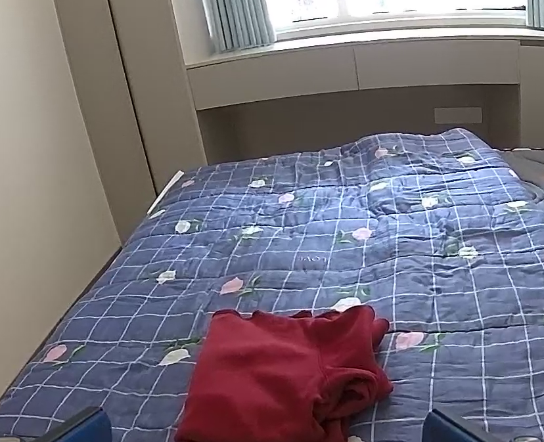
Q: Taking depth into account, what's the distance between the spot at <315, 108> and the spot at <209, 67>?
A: 0.61m
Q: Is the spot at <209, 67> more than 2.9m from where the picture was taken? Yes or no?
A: no
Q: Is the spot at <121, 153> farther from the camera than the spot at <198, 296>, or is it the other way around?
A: the spot at <121, 153>
